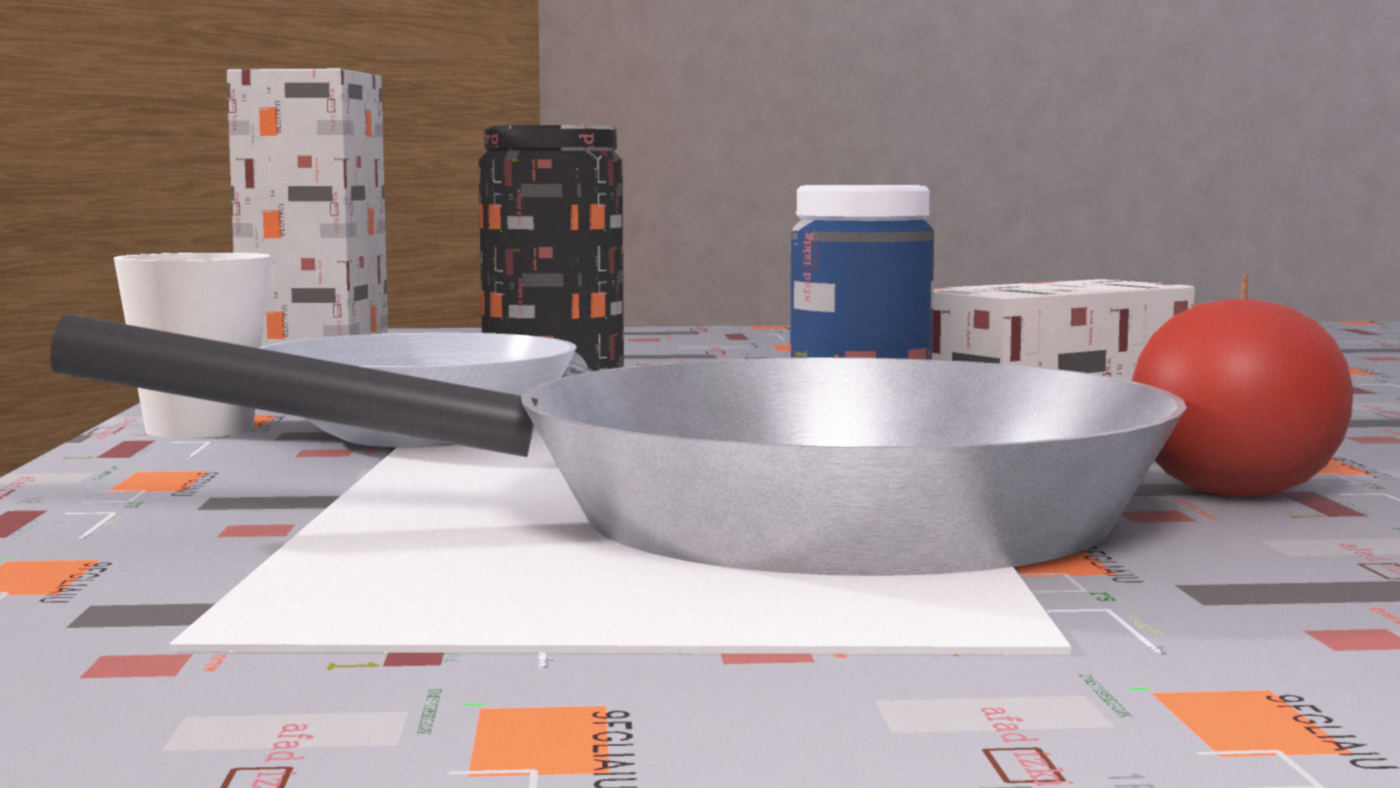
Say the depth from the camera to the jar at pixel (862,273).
Around 74 cm
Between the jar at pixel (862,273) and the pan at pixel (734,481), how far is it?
Around 25 cm
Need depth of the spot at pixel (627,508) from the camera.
Around 55 cm
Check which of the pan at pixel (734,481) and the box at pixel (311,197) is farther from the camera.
The box
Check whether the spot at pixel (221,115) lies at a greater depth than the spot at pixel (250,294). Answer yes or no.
Yes
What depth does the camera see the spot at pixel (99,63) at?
Around 382 cm
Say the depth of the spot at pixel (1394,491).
Around 68 cm
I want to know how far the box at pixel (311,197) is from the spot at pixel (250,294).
Around 12 cm
